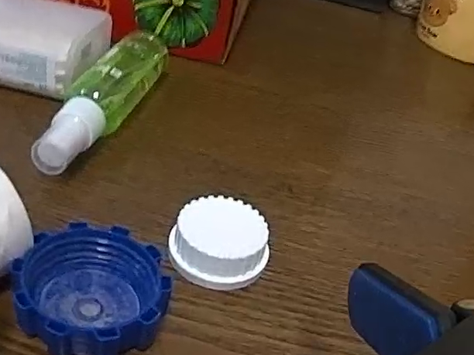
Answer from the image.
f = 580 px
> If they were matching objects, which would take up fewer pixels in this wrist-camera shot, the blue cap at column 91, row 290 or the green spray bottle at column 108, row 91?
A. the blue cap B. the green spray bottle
B
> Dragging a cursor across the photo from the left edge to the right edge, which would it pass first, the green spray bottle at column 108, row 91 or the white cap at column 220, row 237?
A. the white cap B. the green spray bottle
B
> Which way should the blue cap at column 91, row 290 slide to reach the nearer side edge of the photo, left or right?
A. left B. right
A
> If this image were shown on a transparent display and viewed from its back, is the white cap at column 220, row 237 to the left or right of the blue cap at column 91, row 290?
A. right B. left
B
